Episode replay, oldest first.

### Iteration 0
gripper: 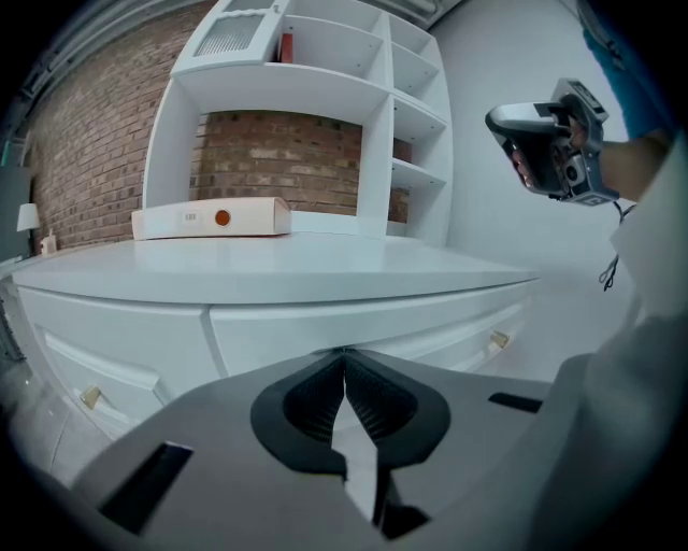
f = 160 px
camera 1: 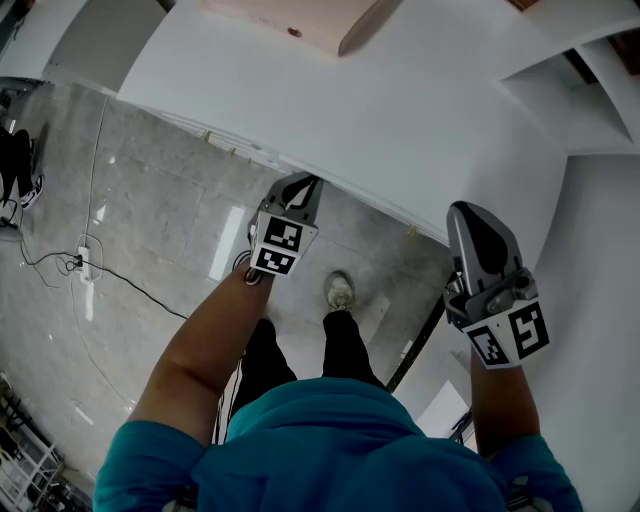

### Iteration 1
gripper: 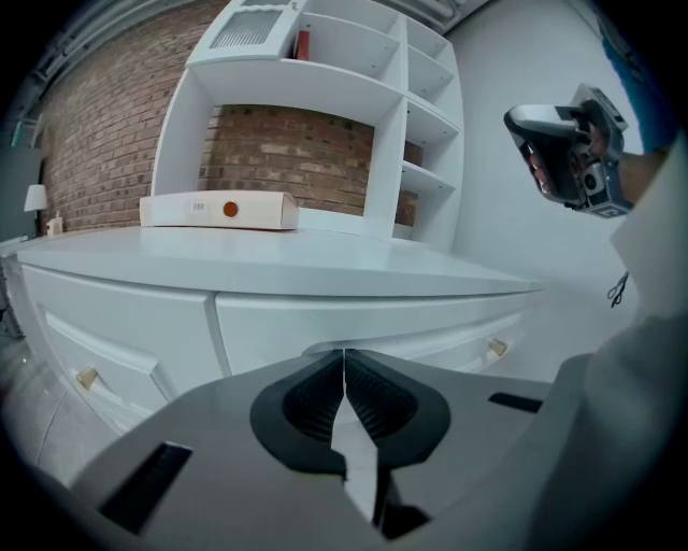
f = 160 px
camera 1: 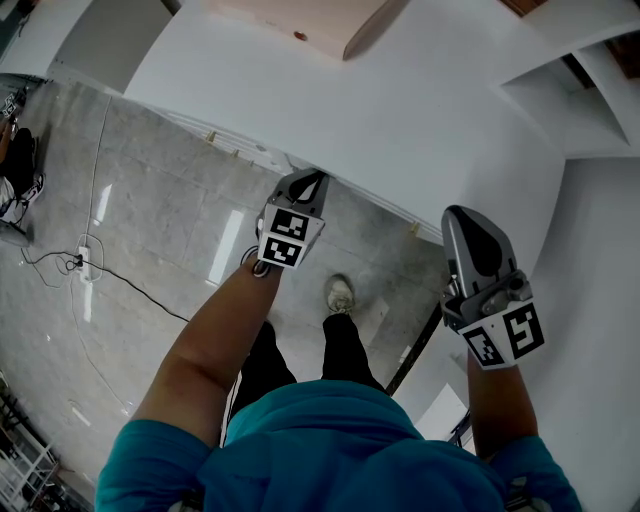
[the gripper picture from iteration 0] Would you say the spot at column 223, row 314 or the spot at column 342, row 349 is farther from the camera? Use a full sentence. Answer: Comparing the spot at column 342, row 349 and the spot at column 223, row 314, the more distant object is the spot at column 342, row 349.
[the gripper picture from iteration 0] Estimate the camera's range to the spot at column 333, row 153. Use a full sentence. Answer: The scene depth at the spot at column 333, row 153 is 63 cm.
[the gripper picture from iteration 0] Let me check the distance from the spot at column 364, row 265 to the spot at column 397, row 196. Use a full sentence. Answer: Going straight from the spot at column 364, row 265 to the spot at column 397, row 196 covers 82 cm.
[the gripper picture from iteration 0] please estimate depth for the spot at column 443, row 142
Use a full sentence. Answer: The camera sees the spot at column 443, row 142 at a depth of 47 cm.
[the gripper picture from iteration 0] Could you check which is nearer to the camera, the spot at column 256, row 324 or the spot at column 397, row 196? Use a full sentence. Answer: Looking at the spot at column 256, row 324 and the spot at column 397, row 196, what sits nearer the lens is the spot at column 256, row 324.
